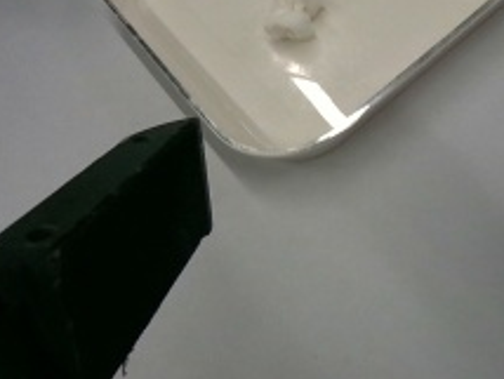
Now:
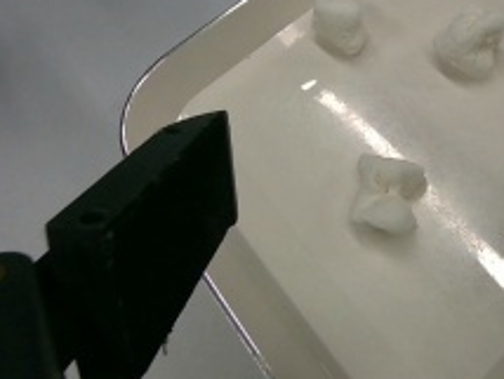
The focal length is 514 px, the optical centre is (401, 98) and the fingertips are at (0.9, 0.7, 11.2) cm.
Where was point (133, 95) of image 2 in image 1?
out of view
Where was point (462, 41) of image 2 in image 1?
out of view
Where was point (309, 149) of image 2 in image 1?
out of view
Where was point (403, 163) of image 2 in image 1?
out of view
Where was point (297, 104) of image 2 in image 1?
out of view
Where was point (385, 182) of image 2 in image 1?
[291, 0]
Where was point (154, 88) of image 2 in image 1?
out of view
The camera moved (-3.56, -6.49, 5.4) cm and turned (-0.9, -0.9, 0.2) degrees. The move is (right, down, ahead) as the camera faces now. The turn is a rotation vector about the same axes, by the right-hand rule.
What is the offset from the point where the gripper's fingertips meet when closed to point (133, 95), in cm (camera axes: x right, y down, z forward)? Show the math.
Same point in image 1: out of view, so can't triangulate
Depth ~ 17.0 cm
Right of the camera = (x - centre x) * depth / focal length = (133 - 401) * 17.0 / 514 = -8.9 cm
Down from the camera = (y - centre y) * depth / focal length = (95 - 98) * 17.0 / 514 = -0.1 cm
From the fingertips = (right, down, depth) - fingertips = (-8.9, -0.1, 17.0) - (0.9, 0.7, 11.2) = (-9.8, -0.8, 5.8) cm
Would the fingertips close on that exact spot? no
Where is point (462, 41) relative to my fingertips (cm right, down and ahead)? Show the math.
Same point in image 1: out of view, so can't triangulate
Depth ~ 16.4 cm
Right of the camera = (x - centre x) * depth / focal length = (462 - 401) * 16.4 / 514 = 1.9 cm
Down from the camera = (y - centre y) * depth / focal length = (41 - 98) * 16.4 / 514 = -1.8 cm
From the fingertips = (right, down, depth) - fingertips = (1.9, -1.8, 16.4) - (0.9, 0.7, 11.2) = (1.0, -2.5, 5.2) cm
Would the fingertips close on that exact spot? no
